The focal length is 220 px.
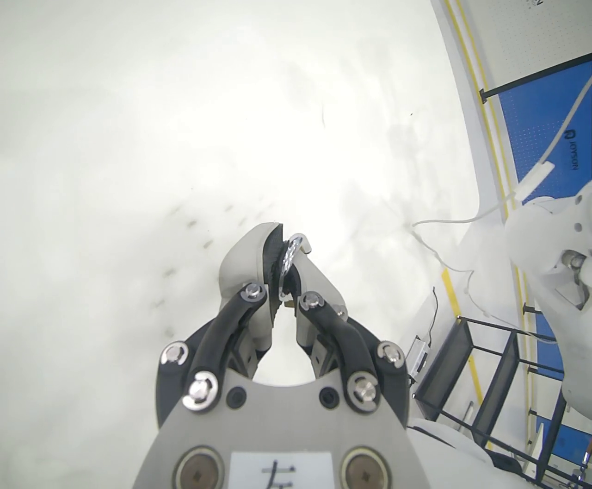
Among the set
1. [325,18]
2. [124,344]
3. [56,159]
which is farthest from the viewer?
[325,18]

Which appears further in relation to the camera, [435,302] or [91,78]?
[435,302]

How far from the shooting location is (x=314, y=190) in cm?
20.5

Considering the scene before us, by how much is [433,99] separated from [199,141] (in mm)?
359

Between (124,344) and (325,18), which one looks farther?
(325,18)

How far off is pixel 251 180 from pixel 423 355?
6.269ft

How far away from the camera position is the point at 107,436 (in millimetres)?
130

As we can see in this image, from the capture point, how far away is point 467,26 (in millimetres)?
1866

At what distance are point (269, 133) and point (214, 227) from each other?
8.8 cm

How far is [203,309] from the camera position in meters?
0.158

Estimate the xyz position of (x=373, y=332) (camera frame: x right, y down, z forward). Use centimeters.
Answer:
(11.0, 11.1, 27.6)

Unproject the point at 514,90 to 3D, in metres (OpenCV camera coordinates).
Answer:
(2.170, -1.466, 1.860)

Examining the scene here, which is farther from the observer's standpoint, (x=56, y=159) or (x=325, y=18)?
(x=325, y=18)

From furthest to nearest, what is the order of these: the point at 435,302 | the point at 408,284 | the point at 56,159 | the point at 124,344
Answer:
the point at 435,302 → the point at 408,284 → the point at 124,344 → the point at 56,159

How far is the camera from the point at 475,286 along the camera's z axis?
6.947 feet

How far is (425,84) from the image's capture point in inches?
11.99

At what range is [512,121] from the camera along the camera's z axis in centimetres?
202.1

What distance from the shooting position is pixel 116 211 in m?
0.127

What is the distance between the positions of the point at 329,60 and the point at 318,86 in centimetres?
3.3

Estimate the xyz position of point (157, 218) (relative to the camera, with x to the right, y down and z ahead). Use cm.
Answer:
(-8.3, -1.7, 13.9)

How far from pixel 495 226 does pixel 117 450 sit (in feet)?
10.784

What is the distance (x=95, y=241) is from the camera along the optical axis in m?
0.123

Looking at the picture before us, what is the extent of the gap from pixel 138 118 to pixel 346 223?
191mm
